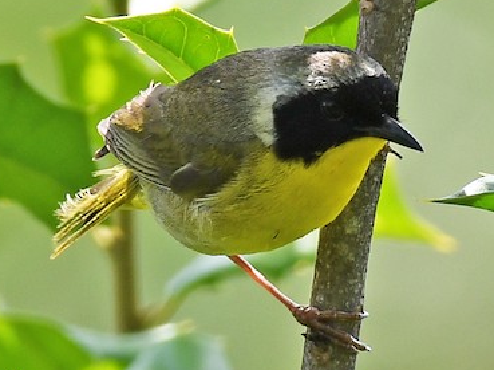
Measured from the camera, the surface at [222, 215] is 29.6 inches away.
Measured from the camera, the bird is 29.6 inches away.
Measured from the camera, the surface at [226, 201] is 29.7 inches away.
